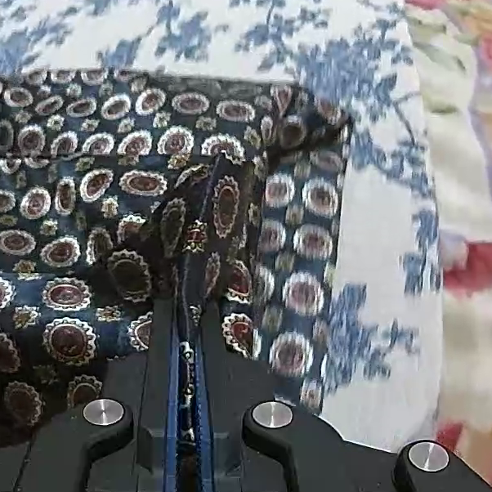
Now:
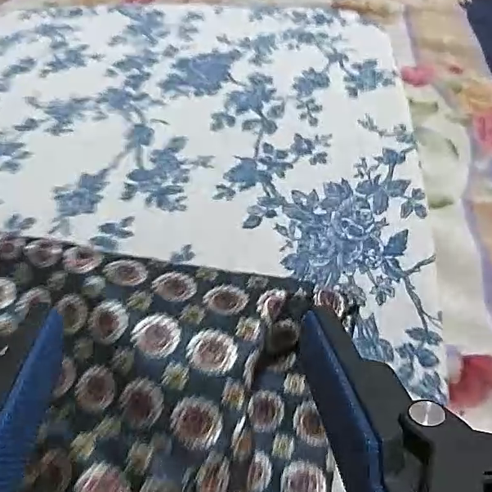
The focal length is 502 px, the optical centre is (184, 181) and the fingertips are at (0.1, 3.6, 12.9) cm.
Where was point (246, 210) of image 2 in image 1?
[259, 59]
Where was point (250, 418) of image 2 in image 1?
[265, 194]
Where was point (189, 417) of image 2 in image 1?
[220, 191]
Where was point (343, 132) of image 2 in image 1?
[342, 7]
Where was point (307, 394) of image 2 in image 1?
[313, 175]
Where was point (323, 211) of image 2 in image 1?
[324, 59]
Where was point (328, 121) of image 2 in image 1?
out of view
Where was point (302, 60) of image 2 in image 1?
out of view
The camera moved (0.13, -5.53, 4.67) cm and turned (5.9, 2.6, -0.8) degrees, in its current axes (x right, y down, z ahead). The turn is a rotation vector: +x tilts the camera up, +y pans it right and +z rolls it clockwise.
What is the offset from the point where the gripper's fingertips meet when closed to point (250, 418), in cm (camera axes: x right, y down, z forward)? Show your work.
In image 1: (265, 194)
Lens distortion: too large to triangulate
Estimated depth ≈ 15.6 cm
Right of the camera ≈ 2.2 cm
Down from the camera ≈ 8.0 cm
Offset = (right, down, depth) - fingertips = (2.2, 8.0, 15.6) - (0.1, 3.6, 12.9) = (2.1, 4.4, 2.7) cm
Between the fingers? no
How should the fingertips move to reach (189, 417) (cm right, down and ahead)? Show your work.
In image 1: (220, 191)
Lens distortion: too large to triangulate
Estimated depth ≈ 14.7 cm
Right of the camera ≈ 0.2 cm
Down from the camera ≈ 7.5 cm
Offset = (right, down, depth) - fingertips = (0.2, 7.5, 14.7) - (0.1, 3.6, 12.9) = (0.1, 3.9, 1.8) cm
Between the fingers? no
